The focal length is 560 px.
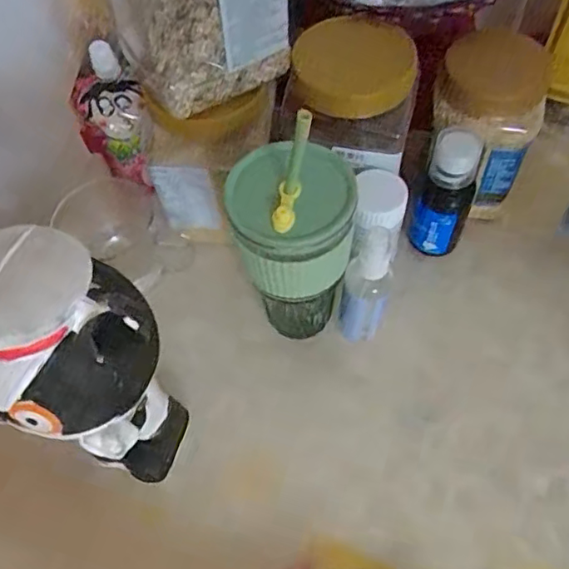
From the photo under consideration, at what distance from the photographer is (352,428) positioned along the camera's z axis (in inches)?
17.63

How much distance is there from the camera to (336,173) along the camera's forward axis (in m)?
0.386

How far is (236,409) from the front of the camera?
46.2 cm

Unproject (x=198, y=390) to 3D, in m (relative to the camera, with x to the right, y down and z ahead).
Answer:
(-0.071, 0.088, 0.469)

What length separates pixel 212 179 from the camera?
465 mm

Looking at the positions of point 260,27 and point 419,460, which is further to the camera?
point 419,460

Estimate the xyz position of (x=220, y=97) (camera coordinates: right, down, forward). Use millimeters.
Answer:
(-47, -137, 415)

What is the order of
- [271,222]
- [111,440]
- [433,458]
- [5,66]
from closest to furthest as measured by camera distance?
1. [111,440]
2. [271,222]
3. [433,458]
4. [5,66]

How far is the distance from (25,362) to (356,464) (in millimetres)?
264

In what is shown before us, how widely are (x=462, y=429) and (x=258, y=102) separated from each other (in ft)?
0.970

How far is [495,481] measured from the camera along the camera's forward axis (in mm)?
419

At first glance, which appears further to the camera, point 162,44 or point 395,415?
point 395,415

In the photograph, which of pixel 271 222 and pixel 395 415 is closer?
pixel 271 222

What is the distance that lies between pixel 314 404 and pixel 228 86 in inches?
10.08

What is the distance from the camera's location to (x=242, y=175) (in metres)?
0.375

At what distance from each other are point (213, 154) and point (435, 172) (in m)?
0.181

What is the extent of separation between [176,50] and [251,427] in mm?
286

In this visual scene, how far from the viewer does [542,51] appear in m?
0.539

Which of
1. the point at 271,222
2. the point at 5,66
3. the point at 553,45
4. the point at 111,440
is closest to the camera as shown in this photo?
the point at 111,440

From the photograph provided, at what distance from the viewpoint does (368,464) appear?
43.4 cm

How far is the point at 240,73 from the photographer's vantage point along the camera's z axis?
40.7cm

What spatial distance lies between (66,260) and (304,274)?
164 millimetres

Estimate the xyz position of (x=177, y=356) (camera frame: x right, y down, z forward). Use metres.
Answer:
(-0.091, 0.061, 0.479)
